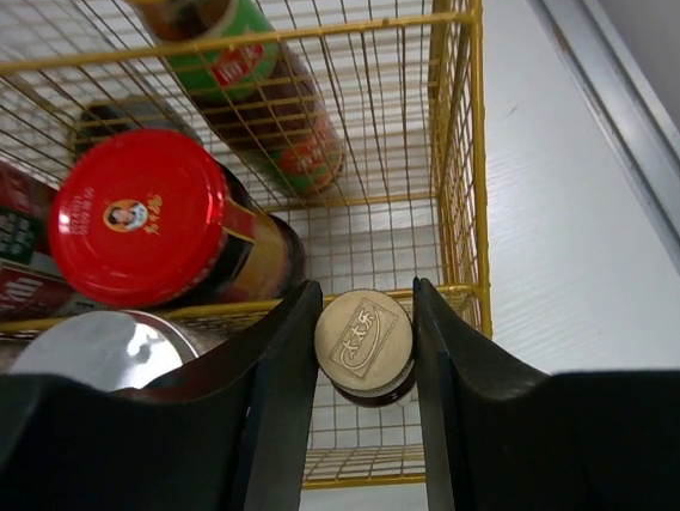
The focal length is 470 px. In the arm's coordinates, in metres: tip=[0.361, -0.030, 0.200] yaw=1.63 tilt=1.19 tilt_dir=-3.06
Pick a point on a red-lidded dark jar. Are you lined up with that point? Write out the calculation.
Red-lidded dark jar: at (138, 216)
Spot straight below the gripper: (368, 289)
Error right in the picture ~ -0.082 m
Error up in the picture ~ 0.029 m
Picture right, in the arm's axes = (cos(yaw), sin(yaw)) = (cos(1.63), sin(1.63)) = (-0.059, 0.998)
Picture up, in the arm's axes = (-sin(yaw), cos(yaw)) = (-0.998, -0.059)
Move = error right * picture right + error up * picture up = -0.082 * (-0.059, 0.998) + 0.029 * (-0.998, -0.059) = (-0.024, -0.084) m
New position = tip + move = (0.361, -0.030) + (-0.024, -0.084) = (0.337, -0.114) m
Length of the move = sqrt((-0.024)**2 + (-0.084)**2) = 0.087 m
Lined up (within 0.02 m)? 0.087 >= 0.02, so no
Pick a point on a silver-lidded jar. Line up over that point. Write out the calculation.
Silver-lidded jar: at (96, 351)
Spot straight below the gripper: (368, 289)
Error right in the picture ~ -0.077 m
Error up in the picture ~ -0.018 m
Picture right, in the arm's axes = (cos(yaw), sin(yaw)) = (cos(1.63), sin(1.63)) = (-0.059, 0.998)
Picture up, in the arm's axes = (-sin(yaw), cos(yaw)) = (-0.998, -0.059)
Move = error right * picture right + error up * picture up = -0.077 * (-0.059, 0.998) + (-0.018) * (-0.998, -0.059) = (0.023, -0.076) m
New position = tip + move = (0.361, -0.030) + (0.023, -0.076) = (0.384, -0.106) m
Length of the move = sqrt(0.023**2 + (-0.076)**2) = 0.079 m
Lined up before the move (within 0.02 m)? 0.079 >= 0.02, so no
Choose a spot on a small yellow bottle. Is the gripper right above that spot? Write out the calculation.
Small yellow bottle: at (365, 345)
Spot straight below the gripper: (368, 289)
Error right in the picture ~ 0.002 m
Error up in the picture ~ -0.018 m
Picture right, in the arm's axes = (cos(yaw), sin(yaw)) = (cos(1.63), sin(1.63)) = (-0.059, 0.998)
Picture up, in the arm's axes = (-sin(yaw), cos(yaw)) = (-0.998, -0.059)
Move = error right * picture right + error up * picture up = 0.002 * (-0.059, 0.998) + (-0.018) * (-0.998, -0.059) = (0.018, 0.003) m
New position = tip + move = (0.361, -0.030) + (0.018, 0.003) = (0.379, -0.027) m
Length of the move = sqrt(0.018**2 + 0.003**2) = 0.018 m
Lined up (within 0.02 m)? 0.018 < 0.02, so yes
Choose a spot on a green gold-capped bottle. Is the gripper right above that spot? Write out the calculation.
Green gold-capped bottle: at (239, 70)
Spot straight below the gripper: (368, 289)
Error right in the picture ~ -0.045 m
Error up in the picture ~ 0.079 m
Picture right, in the arm's axes = (cos(yaw), sin(yaw)) = (cos(1.63), sin(1.63)) = (-0.059, 0.998)
Picture up, in the arm's axes = (-sin(yaw), cos(yaw)) = (-0.998, -0.059)
Move = error right * picture right + error up * picture up = -0.045 * (-0.059, 0.998) + 0.079 * (-0.998, -0.059) = (-0.076, -0.050) m
New position = tip + move = (0.361, -0.030) + (-0.076, -0.050) = (0.285, -0.080) m
Length of the move = sqrt((-0.076)**2 + (-0.050)**2) = 0.091 m
Lined up (within 0.02 m)? 0.091 >= 0.02, so no
